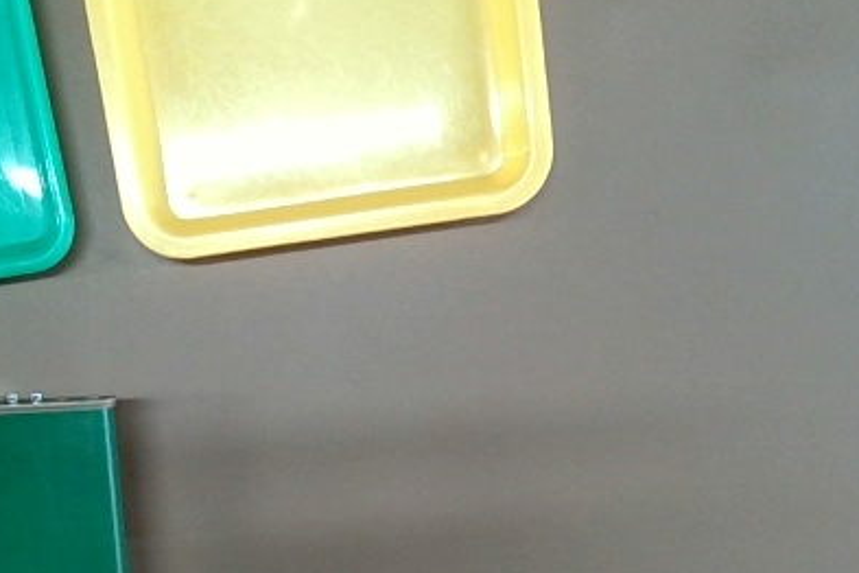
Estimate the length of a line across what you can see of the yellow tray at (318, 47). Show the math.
True span ≈ 26.1 cm
Edges: (100, 73), (539, 27)
Span in pixels = sqrt((539 - 100)^2 + (73 - 27)^2) = 441 px
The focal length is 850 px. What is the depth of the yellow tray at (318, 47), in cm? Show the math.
Depth = focal length * true span / span in pixels = 850 * 26.1 / 441 = 50.3 cm
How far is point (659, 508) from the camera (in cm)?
56.9
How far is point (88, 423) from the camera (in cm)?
49.4
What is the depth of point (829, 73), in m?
0.523
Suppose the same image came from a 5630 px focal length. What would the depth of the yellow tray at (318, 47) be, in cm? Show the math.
Depth = focal length * true span / span in pixels = 5630 * 26.1 / 441 = 333.2 cm
